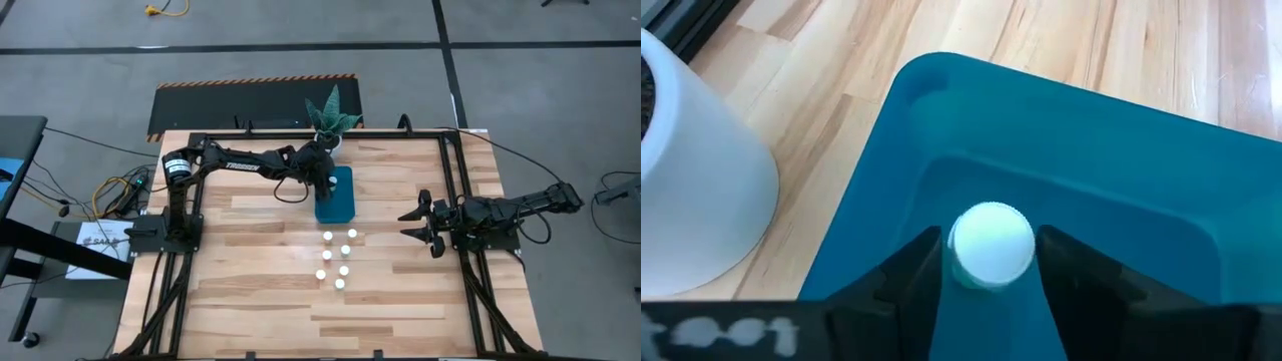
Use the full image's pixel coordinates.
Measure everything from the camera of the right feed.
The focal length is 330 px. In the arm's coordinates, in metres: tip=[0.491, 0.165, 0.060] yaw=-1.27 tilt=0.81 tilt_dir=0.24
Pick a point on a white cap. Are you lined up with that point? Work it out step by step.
White cap: pixel (990, 244)
Going straight down, the gripper lands at: (993, 240)
Error right in the image ≈ -0.002 m
Error up in the image ≈ -0.003 m
Image right, in the arm's axes = (cos(yaw), sin(yaw)) = (cos(-1.27), sin(-1.27)) = (0.296, -0.955)
Image up, in the arm's axes = (-sin(yaw), cos(yaw)) = (0.955, 0.296)
Move = error right * image right + error up * image up = -0.002 * (0.296, -0.955) + (-0.003) * (0.955, 0.296) = (-0.003, 0.001) m
Goal = tip + move = (0.491, 0.165) + (-0.003, 0.001) = (0.488, 0.166) m
Distance to move = sqrt((-0.003)^2 + 0.001^2) = 0.003 m
Lined up (within 0.02 m)? 0.003 < 0.02, so yes
